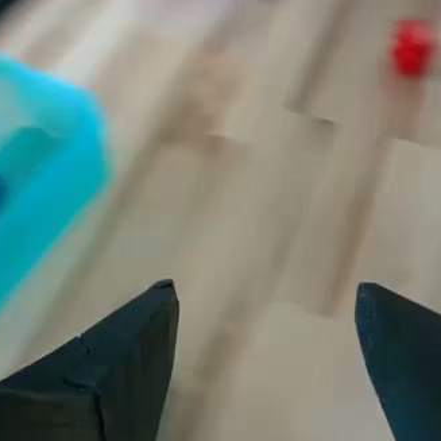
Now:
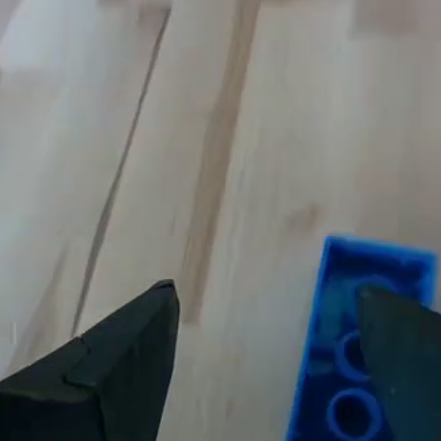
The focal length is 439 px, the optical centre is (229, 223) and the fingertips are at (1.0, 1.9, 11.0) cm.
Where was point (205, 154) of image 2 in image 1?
[346, 225]
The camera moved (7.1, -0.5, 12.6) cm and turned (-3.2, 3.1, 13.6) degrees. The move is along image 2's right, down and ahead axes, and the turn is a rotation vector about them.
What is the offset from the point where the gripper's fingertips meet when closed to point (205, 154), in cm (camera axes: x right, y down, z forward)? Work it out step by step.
In image 1: (346, 225)
Lens distortion: small
Without the rotation = (346, 225) rotated by (3.2, -3.1, -13.6) degrees = (316, 176)
Disparity in x = 316 - 205 = 111 px
Pixels from centre = 316 - 229 = 87 px
Depth = (focal length × move right - pixels from centre × move ahead) / disparity = (439 × 7.1 - 87 × 12.6) / 111 = (3116.9 - 1096.2) / 111 = 2020.7 / 111 = 18.2 cm
Right of the camera = (x - centre x) × depth / focal length = (205 - 229) × 18.2 / 439 = -1.0 cm
Down from the camera = (y - centre y) × depth / focal length = (154 - 223) × 18.2 / 439 = -2.9 cm
Offset = (right, down, depth) - fingertips = (-1.0, -2.9, 18.2) - (1.0, 1.9, 11.0) = (-2.0, -4.8, 7.2) cm
Between the fingers? no
